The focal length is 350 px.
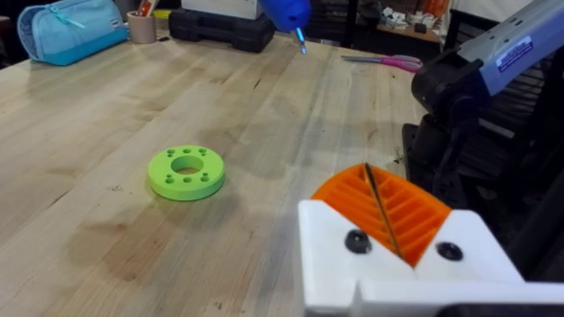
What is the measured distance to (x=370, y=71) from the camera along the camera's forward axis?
2.683 ft

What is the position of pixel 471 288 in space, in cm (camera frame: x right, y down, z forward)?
(4.9, 3.3, 9.0)

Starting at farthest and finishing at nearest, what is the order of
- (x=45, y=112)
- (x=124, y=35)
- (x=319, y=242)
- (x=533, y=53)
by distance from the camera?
(x=124, y=35) → (x=45, y=112) → (x=533, y=53) → (x=319, y=242)

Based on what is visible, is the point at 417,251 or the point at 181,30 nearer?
the point at 417,251

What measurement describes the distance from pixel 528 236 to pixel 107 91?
2.006 ft

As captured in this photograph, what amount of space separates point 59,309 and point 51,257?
2.30 inches

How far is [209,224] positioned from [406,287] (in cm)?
30.5

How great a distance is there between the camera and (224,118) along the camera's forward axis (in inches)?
22.00

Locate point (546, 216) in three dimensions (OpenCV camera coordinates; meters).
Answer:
(0.210, 0.047, 0.278)

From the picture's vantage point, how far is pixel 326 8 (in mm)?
1656

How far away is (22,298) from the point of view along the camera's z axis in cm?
28.3

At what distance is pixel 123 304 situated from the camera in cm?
28.9

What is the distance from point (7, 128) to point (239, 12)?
0.562 meters

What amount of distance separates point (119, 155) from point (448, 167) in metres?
0.427

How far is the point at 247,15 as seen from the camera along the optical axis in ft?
2.801

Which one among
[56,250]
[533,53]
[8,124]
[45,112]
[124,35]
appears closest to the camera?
[56,250]

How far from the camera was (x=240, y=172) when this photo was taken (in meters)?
0.450

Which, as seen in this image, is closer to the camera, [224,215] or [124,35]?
[224,215]

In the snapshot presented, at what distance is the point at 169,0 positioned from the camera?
94.8cm

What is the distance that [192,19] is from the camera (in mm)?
822

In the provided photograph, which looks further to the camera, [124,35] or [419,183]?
[124,35]

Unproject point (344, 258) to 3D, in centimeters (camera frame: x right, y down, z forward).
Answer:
(2.0, 3.1, 11.0)

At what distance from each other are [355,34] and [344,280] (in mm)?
1686
